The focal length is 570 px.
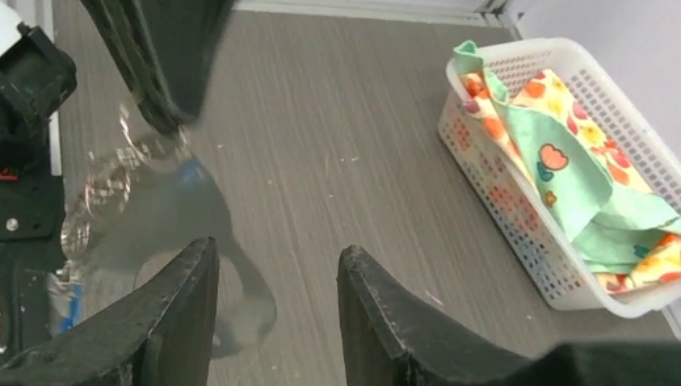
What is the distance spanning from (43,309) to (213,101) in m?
0.301

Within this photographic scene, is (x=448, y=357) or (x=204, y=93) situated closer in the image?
(x=448, y=357)

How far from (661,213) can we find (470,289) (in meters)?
0.220

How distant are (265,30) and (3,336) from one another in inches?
19.24

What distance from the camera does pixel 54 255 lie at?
0.498m

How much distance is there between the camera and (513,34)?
3.206ft

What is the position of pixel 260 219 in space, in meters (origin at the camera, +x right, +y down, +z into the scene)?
(-0.087, 0.029, 0.605)

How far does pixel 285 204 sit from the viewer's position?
62.6 centimetres

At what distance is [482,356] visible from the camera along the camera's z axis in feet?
0.252

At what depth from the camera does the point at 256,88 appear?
695 mm

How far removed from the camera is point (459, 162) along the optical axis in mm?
745

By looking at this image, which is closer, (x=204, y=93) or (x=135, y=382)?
(x=135, y=382)

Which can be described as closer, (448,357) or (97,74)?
(448,357)

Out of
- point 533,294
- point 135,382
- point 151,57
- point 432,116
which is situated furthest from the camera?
point 432,116

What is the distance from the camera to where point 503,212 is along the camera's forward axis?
702 millimetres

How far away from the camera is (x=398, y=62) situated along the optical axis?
0.818 m

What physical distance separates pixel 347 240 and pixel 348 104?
0.652ft

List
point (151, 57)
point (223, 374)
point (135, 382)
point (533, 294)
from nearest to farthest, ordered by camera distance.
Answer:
point (135, 382) < point (151, 57) < point (223, 374) < point (533, 294)

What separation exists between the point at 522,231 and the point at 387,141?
194 millimetres

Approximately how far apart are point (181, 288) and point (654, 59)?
33.17 inches

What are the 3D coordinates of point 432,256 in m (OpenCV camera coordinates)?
(0.103, 0.073, 0.667)

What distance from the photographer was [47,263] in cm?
49.2

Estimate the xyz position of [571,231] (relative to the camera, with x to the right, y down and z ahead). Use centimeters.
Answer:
(24.0, 4.0, 61.8)
